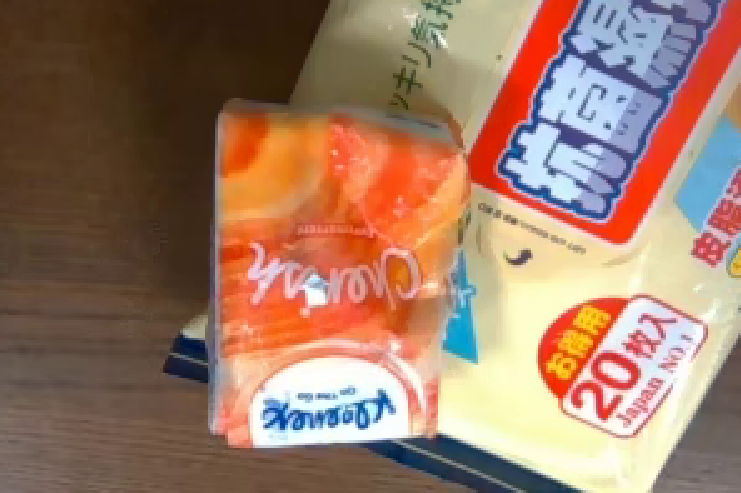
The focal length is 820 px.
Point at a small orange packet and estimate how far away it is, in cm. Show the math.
Pixel: (341, 183)
Edge pixels: (329, 440), (345, 110)
Size in the image = sqrt((345 - 329)**2 + (440 - 110)**2) = 330 px
True size ~ 7.2 cm
Distance = focal length * true size / size in the image = 820 * 7.2 / 330 = 17.9 cm
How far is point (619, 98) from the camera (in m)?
0.180
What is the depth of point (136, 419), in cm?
23.6
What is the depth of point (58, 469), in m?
0.241
